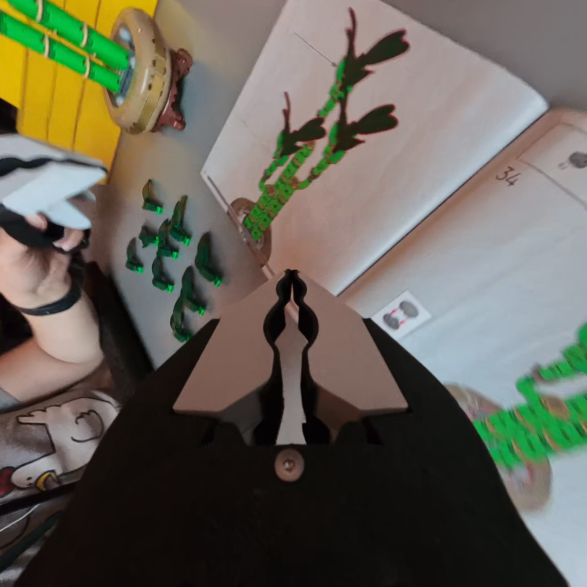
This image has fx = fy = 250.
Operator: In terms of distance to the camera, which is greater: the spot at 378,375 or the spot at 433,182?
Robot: the spot at 433,182
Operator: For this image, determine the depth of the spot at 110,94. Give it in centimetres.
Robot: roughly 25.5 centimeters
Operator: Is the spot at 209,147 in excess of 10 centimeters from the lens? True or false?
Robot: true
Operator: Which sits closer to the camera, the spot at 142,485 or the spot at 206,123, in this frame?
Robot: the spot at 142,485
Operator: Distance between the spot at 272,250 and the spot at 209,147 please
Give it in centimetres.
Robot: roughly 13.7 centimeters
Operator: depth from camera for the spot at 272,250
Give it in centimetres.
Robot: roughly 20.7 centimeters
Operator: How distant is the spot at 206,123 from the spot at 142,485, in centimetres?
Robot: roughly 29.7 centimeters
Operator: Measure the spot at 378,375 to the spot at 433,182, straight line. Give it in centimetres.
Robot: roughly 11.7 centimeters
